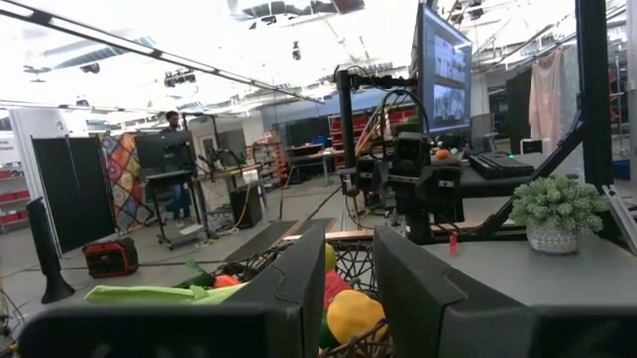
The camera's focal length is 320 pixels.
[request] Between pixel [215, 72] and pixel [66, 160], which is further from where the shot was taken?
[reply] pixel [215, 72]
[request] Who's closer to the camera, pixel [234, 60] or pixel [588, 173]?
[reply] pixel [588, 173]
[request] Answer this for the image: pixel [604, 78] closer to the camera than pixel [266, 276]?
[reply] nope
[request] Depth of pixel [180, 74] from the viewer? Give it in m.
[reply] 4.77
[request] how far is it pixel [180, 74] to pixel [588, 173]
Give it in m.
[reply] 5.16
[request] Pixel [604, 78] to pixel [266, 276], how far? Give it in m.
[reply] 0.76
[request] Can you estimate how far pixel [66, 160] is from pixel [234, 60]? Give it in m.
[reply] 2.50
